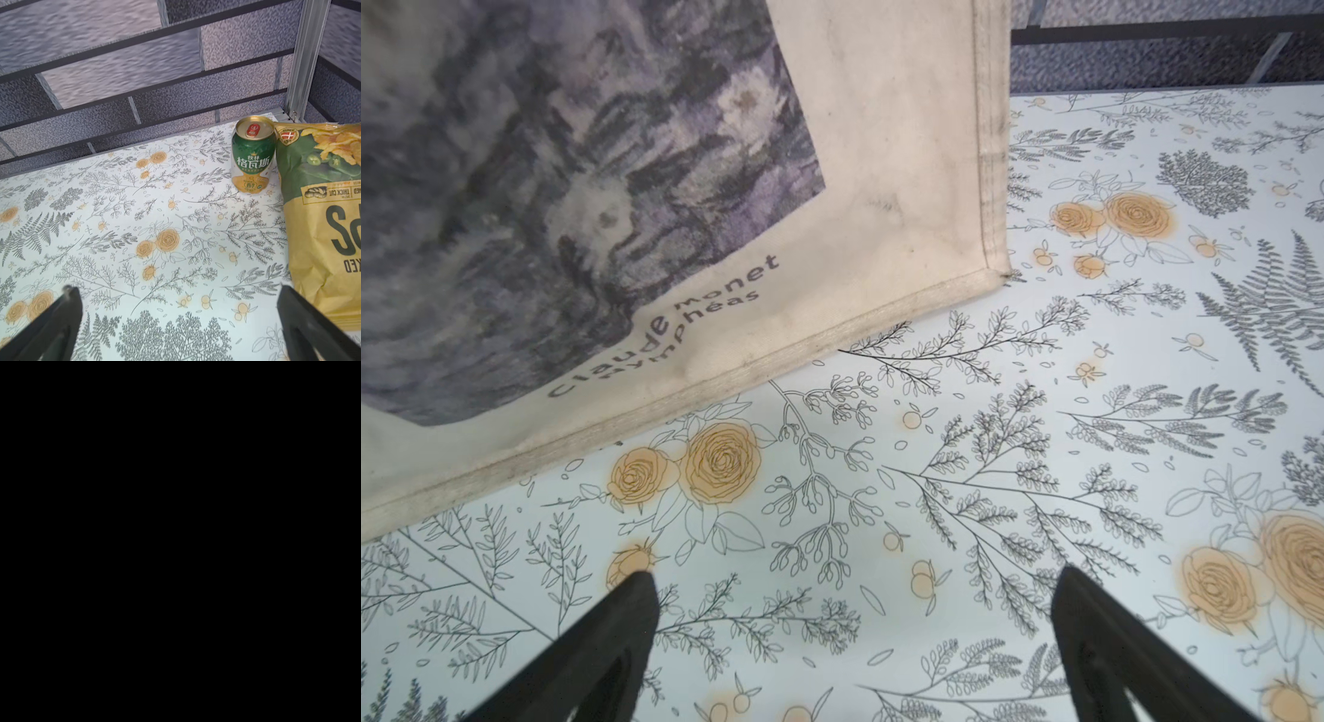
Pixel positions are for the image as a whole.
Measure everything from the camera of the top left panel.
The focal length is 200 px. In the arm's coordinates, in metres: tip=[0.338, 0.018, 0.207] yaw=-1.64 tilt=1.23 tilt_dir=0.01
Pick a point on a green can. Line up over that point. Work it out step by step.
Green can: pixel (254, 159)
Going straight down, the gripper lands at: (213, 353)
Offset right in the picture ≈ 0.089 m
Offset up in the picture ≈ 0.201 m
Picture right, in the arm's axes = (cos(yaw), sin(yaw)) = (cos(-1.64), sin(-1.64)) = (-0.069, -0.998)
Picture up, in the arm's axes = (-sin(yaw), cos(yaw)) = (0.998, -0.069)
Move = offset right × picture right + offset up × picture up = 0.089 × (-0.069, -0.998) + 0.201 × (0.998, -0.069) = (0.194, -0.103) m
New position = tip + move = (0.338, 0.018) + (0.194, -0.103) = (0.532, -0.085) m
Length of the move = √(0.194² + (-0.103)²) = 0.220 m
Already lined up (within 0.02 m)? 0.220 ≥ 0.02, so no
